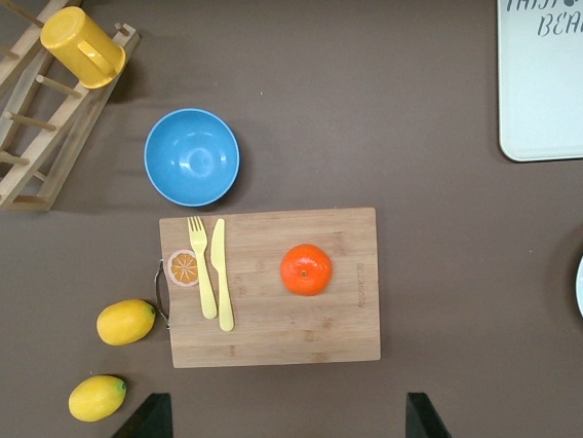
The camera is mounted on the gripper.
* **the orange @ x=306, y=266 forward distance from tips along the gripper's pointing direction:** 15 in
